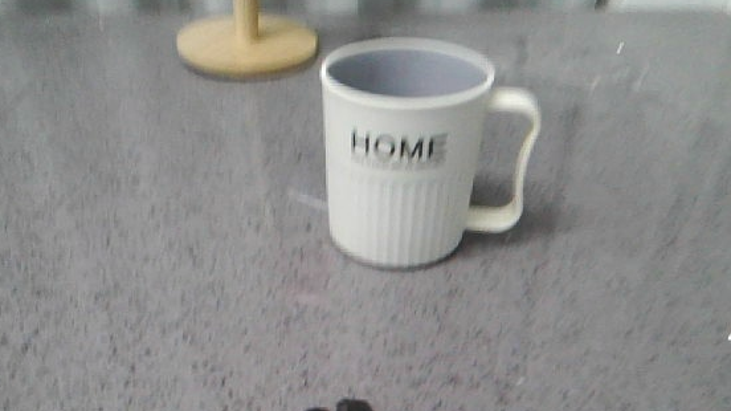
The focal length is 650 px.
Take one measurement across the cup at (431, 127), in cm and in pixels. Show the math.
True size ≈ 11.6 cm
Edge pixels: (427, 40), (438, 259)
Apparent size = √((438 - 427)² + (259 - 40)²) = 219 px
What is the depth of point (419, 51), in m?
0.35
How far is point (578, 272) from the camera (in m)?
0.35
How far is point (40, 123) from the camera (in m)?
0.48
